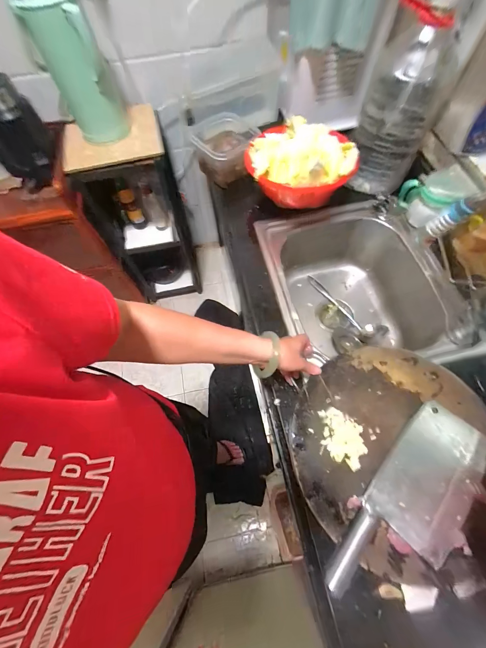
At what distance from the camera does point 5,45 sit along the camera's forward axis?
700 mm

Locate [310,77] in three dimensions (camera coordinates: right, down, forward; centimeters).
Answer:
(18.5, -67.2, 72.3)

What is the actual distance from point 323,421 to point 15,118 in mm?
1121

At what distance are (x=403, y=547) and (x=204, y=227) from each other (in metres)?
1.497

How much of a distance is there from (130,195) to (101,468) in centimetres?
108.5

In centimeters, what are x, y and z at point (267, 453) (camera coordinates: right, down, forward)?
(11.0, 57.4, 117.1)

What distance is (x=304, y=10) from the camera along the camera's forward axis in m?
0.634

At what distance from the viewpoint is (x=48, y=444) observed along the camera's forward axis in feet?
0.539

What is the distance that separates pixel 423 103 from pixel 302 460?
71.5 centimetres

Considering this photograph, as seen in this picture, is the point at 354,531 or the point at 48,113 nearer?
the point at 354,531

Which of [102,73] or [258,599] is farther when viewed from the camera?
[258,599]

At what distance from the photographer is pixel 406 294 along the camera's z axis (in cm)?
75.9

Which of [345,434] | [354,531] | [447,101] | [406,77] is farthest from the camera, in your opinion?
[447,101]

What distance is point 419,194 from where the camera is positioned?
2.012 ft

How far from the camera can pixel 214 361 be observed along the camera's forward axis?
0.415 metres

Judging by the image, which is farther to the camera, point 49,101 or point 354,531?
point 49,101

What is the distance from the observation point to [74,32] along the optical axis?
635 millimetres

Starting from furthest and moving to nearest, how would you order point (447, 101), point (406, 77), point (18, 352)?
1. point (447, 101)
2. point (406, 77)
3. point (18, 352)

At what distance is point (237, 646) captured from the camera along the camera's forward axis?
2.485 feet

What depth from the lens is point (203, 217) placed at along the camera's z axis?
4.733ft

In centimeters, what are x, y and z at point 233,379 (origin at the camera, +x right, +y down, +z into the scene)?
(-5.0, 28.5, 135.5)

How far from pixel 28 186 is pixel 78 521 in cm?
109.5

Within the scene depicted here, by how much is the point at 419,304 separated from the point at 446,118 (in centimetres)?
44.2
